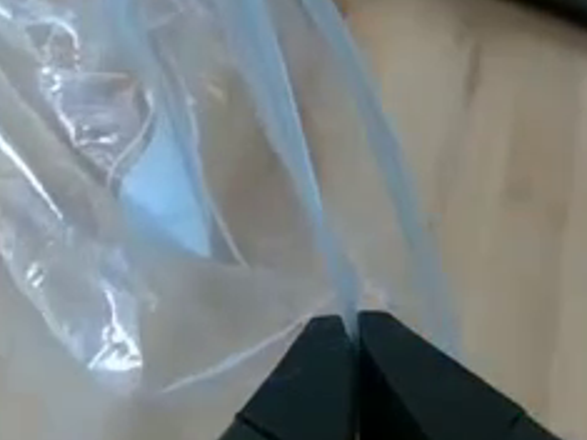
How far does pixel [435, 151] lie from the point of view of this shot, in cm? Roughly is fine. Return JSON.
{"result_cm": 53}

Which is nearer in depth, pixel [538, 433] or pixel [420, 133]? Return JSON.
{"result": "pixel [538, 433]"}

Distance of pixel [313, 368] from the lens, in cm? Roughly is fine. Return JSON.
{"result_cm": 9}

